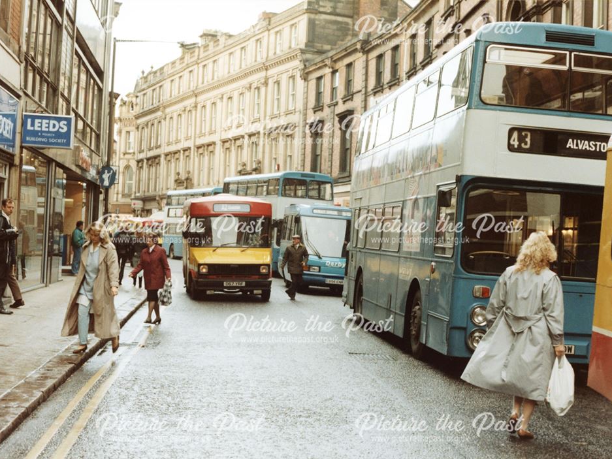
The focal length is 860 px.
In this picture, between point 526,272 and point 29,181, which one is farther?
point 29,181

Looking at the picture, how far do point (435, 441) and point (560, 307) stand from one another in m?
1.60

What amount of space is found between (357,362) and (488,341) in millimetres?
4233

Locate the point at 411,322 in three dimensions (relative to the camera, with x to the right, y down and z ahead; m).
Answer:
(1.56, 1.38, 12.69)

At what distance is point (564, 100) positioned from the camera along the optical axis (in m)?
10.1

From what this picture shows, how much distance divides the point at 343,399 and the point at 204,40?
72.7 m

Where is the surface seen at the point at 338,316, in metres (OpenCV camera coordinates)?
(0.73, 1.94, 19.06)

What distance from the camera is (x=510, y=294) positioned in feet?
24.6

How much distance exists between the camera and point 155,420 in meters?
7.60

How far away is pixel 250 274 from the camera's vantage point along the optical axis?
73.1ft

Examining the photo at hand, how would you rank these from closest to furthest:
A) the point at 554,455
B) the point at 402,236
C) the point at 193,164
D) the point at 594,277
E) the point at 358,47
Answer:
the point at 554,455, the point at 594,277, the point at 402,236, the point at 358,47, the point at 193,164

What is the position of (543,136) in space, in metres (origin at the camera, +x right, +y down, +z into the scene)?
(2.81, -1.11, 10.11)

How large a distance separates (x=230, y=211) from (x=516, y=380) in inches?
640

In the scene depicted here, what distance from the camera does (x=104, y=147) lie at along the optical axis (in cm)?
3410

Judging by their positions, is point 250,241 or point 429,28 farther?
point 429,28

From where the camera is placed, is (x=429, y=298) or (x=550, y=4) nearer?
(x=429, y=298)

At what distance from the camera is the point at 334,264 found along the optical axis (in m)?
27.4

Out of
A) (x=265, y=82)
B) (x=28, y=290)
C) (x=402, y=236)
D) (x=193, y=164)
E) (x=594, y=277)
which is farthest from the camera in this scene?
(x=193, y=164)

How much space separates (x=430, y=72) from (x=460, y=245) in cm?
343

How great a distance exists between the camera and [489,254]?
33.5ft

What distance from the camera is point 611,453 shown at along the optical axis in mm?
6843

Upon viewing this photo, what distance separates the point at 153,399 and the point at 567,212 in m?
5.19

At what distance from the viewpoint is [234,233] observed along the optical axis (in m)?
22.8
